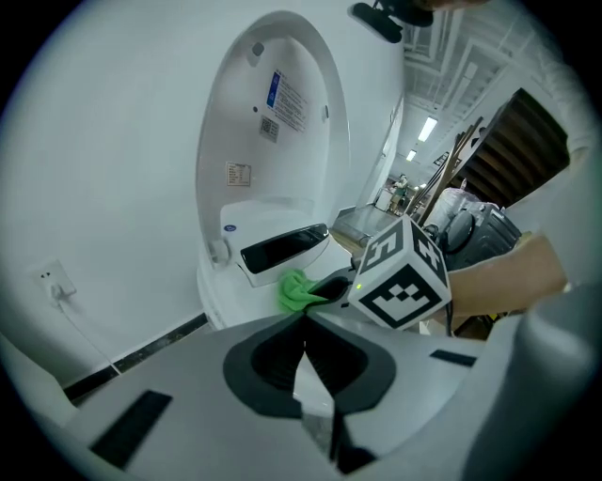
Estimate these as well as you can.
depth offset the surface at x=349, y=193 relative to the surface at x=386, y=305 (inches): 51
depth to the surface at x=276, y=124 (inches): 9
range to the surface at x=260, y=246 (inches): 9
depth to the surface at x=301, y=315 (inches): 4
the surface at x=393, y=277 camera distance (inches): 4
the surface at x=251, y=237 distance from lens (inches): 9
